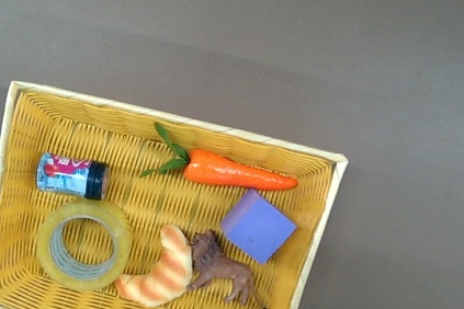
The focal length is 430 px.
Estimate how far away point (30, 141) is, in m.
0.512
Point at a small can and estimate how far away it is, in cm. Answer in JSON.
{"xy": [82, 179], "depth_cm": 50.1}
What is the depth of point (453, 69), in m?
0.522
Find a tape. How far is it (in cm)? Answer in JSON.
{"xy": [78, 275], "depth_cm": 52.4}
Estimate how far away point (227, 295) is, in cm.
56.9
